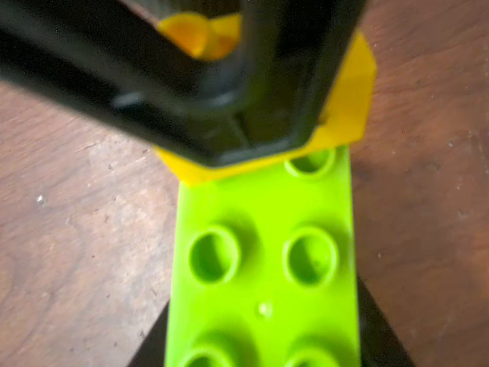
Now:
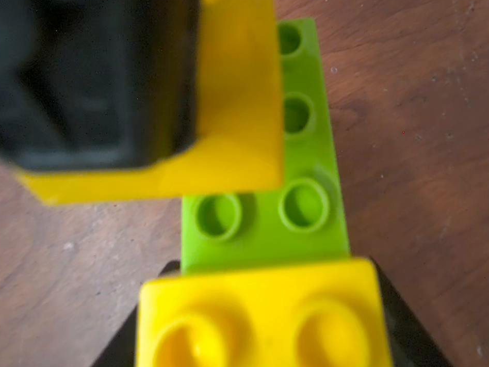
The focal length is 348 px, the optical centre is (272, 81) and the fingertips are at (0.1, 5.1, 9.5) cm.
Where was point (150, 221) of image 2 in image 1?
[128, 277]
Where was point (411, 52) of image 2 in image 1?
[427, 108]
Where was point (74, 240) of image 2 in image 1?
[51, 290]
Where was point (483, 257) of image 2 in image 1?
[486, 364]
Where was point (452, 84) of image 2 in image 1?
[472, 152]
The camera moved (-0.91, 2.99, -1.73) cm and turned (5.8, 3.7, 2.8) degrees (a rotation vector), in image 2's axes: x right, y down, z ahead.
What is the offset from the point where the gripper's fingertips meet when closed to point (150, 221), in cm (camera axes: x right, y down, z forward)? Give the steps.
In image 1: (128, 277)
Lens distortion: small
With the camera's turn undone = (128, 277) rotated by (-5.8, -3.7, -2.8) degrees = (102, 342)
Shift in y = 342 - 221 = 121 px
Pixels from centre = 342 - 81 = 261 px
Depth = (focal length * move down - pixels from centre * move ahead) / shift = (348 * 2.99 - 261 * (-1.73)) / 121 = (1040.52 - (-451.53)) / 121 = 1492.05 / 121 = 12.3 cm
Right of the camera ≈ -4.3 cm
Down from the camera ≈ 4.6 cm
Offset = (right, down, depth) - fingertips = (-4.3, 4.6, 12.3) - (0.1, 5.1, 9.5) = (-4.4, -0.5, 2.8) cm
Between the fingers? no
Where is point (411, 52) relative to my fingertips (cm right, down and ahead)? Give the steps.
In image 1: (427, 108)
Lens distortion: small
With the camera's turn undone = (427, 108) rotated by (-5.8, -3.7, -2.8) degrees = (404, 136)
Shift in y = 136 - 52 = 84 px
Pixels from centre = 136 - 81 = 55 px
Depth = (focal length * move down - pixels from centre * move ahead) / shift = (348 * 2.99 - 55 * (-1.73)) / 84 = (1040.52 - (-95.15)) / 84 = 1135.67 / 84 = 13.5 cm
Right of the camera = (x - centre x) * depth / focal length = (411 - 272) * 13.5 / 348 = 5.4 cm
Down from the camera = (y - centre y) * depth / focal length = (52 - 81) * 13.5 / 348 = -1.1 cm
Offset = (right, down, depth) - fingertips = (5.4, -1.1, 13.5) - (0.1, 5.1, 9.5) = (5.3, -6.2, 4.0) cm
Between the fingers? no
